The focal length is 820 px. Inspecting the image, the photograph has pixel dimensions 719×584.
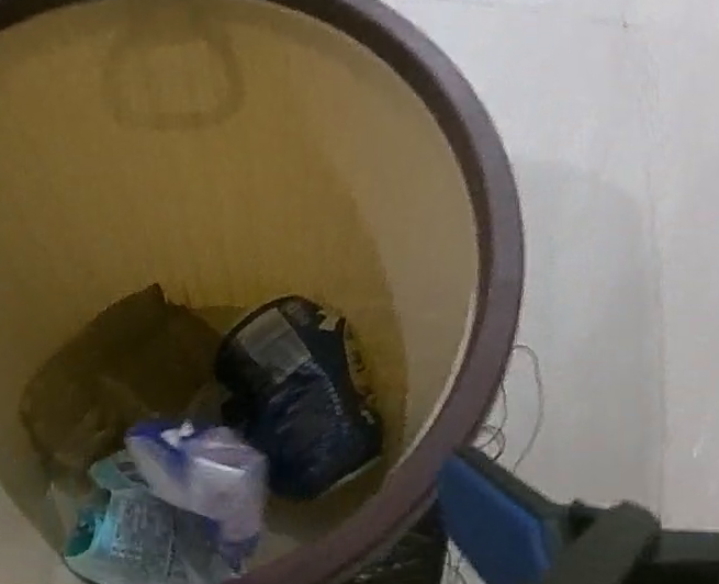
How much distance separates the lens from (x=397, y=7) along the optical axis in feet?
3.180

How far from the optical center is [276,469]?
1.399 ft

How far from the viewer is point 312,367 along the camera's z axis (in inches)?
17.09

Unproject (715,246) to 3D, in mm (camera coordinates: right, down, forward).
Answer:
(399, -46, 848)

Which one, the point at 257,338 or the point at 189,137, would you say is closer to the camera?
the point at 189,137

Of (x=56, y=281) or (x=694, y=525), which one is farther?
(x=694, y=525)

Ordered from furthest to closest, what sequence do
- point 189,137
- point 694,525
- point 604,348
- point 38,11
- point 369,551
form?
point 604,348
point 694,525
point 189,137
point 38,11
point 369,551

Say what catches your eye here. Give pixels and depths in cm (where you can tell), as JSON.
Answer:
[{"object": "dark blue wrapper", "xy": [304, 385], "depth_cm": 43.3}, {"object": "clear plastic bag", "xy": [194, 474]}]

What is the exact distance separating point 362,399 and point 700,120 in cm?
68.9

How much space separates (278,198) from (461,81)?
0.148 meters

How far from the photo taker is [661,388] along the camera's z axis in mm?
776

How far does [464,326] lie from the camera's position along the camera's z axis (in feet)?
0.788

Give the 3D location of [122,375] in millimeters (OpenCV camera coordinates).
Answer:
(-137, 50, 460)

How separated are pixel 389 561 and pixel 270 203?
0.710 ft

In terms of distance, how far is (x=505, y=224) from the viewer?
0.241m

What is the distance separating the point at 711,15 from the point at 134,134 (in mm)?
928

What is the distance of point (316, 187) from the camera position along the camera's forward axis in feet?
1.229

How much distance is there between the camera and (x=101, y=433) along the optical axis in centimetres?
44.2
